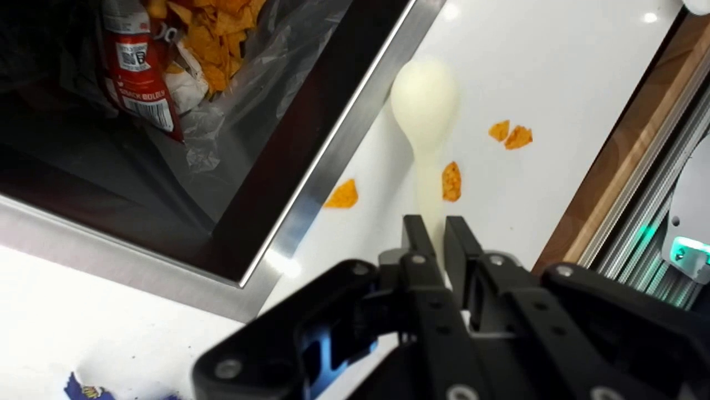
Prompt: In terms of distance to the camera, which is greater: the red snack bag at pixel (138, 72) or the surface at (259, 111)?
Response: the surface at (259, 111)

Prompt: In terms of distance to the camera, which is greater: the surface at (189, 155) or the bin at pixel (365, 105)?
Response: the surface at (189, 155)

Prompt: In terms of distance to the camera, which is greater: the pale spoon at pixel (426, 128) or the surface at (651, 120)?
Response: the surface at (651, 120)

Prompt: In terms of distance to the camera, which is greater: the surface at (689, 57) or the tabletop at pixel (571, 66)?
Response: the surface at (689, 57)

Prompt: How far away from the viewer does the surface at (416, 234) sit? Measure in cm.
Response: 14.9 cm

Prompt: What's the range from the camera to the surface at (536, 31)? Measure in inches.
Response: 10.6 in

